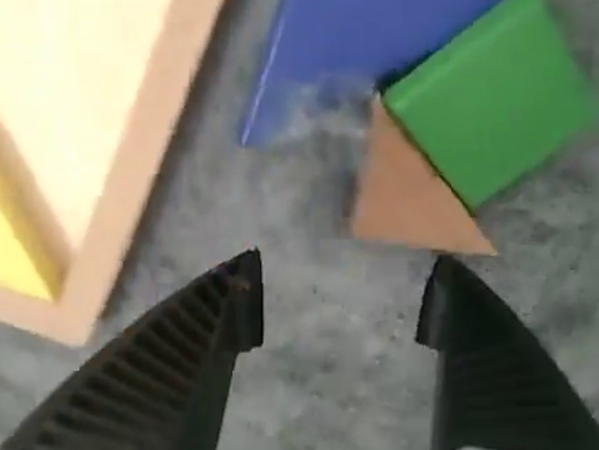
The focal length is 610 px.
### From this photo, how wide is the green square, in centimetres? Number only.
3.6

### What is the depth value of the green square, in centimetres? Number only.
12.8

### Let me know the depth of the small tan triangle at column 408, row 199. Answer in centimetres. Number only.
13.8

